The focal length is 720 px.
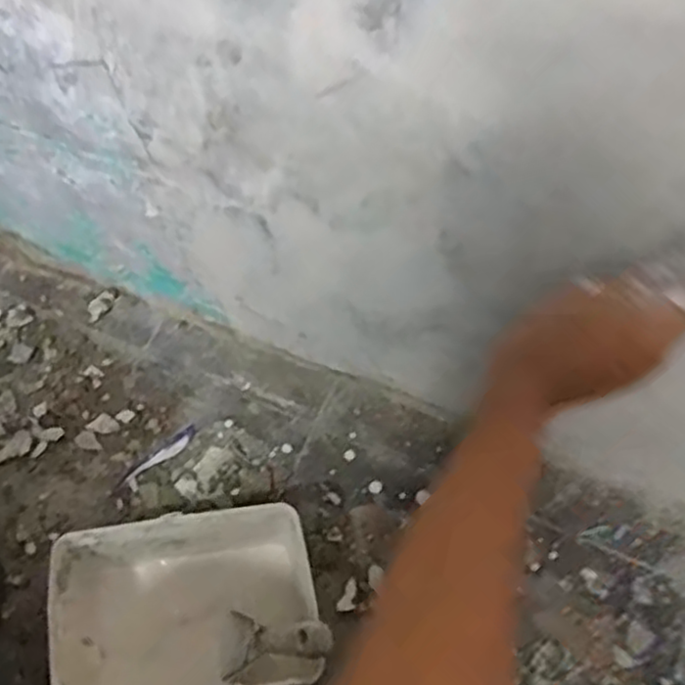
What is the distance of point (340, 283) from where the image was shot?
2.519ft

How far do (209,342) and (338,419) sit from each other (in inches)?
7.90

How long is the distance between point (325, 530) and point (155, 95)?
496 mm

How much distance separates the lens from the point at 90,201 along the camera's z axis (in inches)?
32.92

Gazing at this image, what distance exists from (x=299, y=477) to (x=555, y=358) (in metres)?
0.449

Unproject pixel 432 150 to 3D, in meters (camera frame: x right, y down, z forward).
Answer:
(0.072, -0.155, 0.586)

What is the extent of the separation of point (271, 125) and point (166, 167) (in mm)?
156

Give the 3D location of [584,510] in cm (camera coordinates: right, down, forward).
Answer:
(28.2, 19.6, 85.8)

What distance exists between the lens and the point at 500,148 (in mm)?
561

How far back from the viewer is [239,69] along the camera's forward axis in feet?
1.909

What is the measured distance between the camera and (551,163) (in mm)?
553

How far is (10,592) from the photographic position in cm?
76.5

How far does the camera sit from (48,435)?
0.858 m

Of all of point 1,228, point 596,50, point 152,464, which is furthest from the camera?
point 1,228

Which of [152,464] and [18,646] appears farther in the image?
[152,464]

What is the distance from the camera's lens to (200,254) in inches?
33.27

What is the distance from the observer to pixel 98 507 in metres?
0.822

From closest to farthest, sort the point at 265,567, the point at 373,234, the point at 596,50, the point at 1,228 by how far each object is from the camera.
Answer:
1. the point at 596,50
2. the point at 373,234
3. the point at 265,567
4. the point at 1,228

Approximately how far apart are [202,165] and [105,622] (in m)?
0.475

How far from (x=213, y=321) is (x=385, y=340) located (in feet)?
0.859

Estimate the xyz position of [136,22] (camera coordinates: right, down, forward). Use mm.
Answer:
(-170, -264, 584)

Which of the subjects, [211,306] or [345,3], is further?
[211,306]
